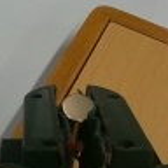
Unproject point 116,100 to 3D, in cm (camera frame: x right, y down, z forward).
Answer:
(0.8, 0.4, 9.7)

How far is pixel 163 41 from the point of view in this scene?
0.165 meters

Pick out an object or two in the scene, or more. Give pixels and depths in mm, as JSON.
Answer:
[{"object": "small round-headed metal pin", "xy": [79, 107], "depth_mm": 92}]

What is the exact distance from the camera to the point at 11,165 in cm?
7.3

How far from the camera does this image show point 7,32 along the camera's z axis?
0.182 metres

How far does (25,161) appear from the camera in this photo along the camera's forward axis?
0.077m

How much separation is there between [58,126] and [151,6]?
0.141 metres

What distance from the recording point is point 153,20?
0.205 metres

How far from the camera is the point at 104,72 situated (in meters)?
0.143

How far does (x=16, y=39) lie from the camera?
180 millimetres

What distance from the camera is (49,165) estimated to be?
0.077m

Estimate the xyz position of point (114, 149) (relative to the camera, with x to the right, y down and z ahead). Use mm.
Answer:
(6, 13, 75)
